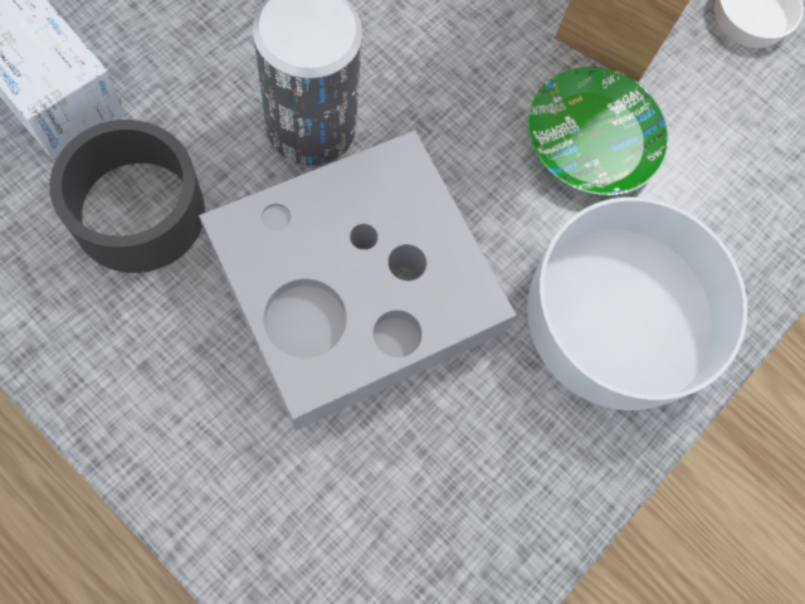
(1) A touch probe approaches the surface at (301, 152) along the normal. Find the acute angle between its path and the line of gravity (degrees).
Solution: 90 degrees
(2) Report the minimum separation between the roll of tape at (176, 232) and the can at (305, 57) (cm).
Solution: 6 centimeters
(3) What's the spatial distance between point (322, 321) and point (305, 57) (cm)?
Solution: 17 centimeters
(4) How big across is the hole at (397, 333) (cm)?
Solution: 3 centimeters
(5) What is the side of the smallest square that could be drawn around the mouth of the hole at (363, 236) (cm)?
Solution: 2 centimeters
